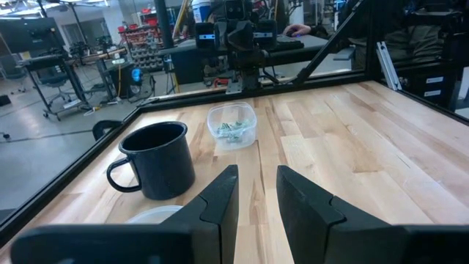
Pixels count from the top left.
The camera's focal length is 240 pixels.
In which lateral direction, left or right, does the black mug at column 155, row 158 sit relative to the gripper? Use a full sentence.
Measured against the claw, the black mug at column 155, row 158 lies left.
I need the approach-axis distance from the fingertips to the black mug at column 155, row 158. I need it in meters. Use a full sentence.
In the pointing direction, the distance still to close between the jaws and the black mug at column 155, row 158 is 0.15 m.
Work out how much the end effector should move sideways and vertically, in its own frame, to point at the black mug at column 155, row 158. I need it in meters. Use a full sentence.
In the end effector's frame, pointing the fingers straight at the black mug at column 155, row 158 calls for a shift of 0.10 m to the left and 0.06 m down.
